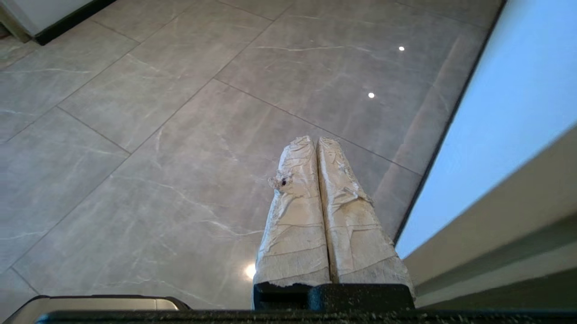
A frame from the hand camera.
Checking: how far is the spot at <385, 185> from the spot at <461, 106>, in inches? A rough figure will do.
Roughly 13 in

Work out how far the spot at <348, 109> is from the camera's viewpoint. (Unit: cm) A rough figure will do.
Roughly 99 cm

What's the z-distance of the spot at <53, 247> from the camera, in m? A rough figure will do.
Roughly 0.78 m

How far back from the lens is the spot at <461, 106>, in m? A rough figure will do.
Roughly 0.87 m

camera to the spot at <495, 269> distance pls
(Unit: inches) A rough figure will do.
Roughly 8 in

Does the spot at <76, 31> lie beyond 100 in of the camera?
No

